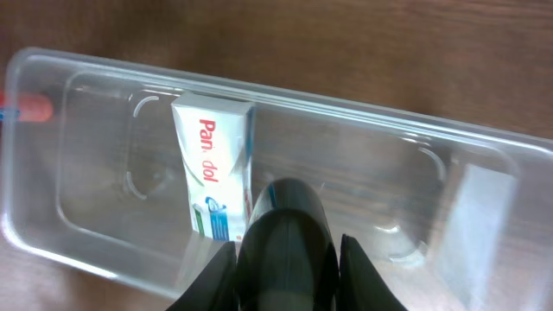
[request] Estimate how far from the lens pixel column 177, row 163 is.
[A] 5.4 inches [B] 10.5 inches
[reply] [B] 10.5 inches
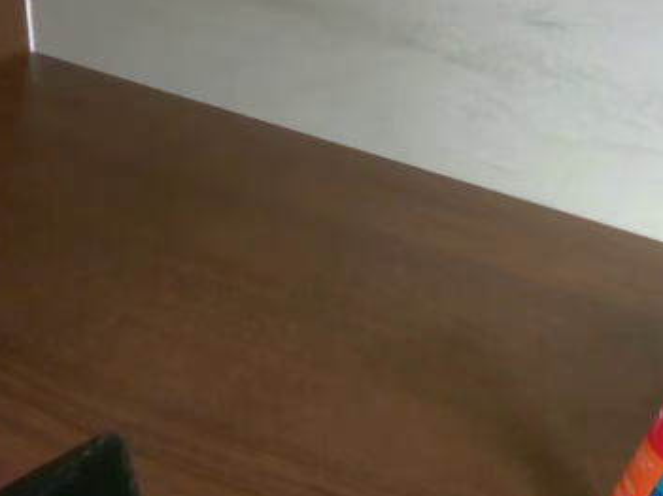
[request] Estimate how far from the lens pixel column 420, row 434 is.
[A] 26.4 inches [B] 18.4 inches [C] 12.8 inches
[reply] [C] 12.8 inches
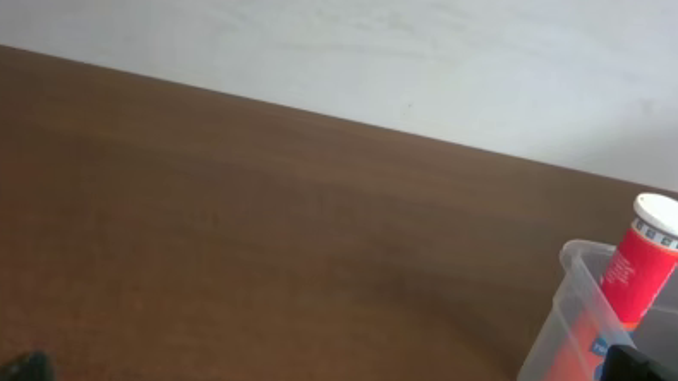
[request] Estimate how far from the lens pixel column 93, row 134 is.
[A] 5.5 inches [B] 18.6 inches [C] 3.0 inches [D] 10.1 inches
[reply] [B] 18.6 inches
